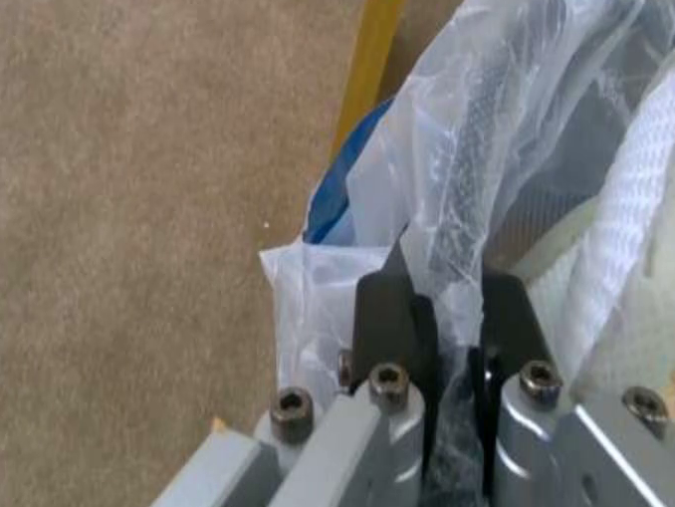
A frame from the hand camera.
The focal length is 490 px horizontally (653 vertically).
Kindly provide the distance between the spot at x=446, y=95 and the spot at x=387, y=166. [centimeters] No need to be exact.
Approximately 3 cm.
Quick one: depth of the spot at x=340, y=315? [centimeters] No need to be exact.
Approximately 15 cm.
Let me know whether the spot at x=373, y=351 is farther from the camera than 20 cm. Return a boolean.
False
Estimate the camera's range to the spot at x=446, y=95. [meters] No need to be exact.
Approximately 0.14 m.
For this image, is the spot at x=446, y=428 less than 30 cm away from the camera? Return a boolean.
True
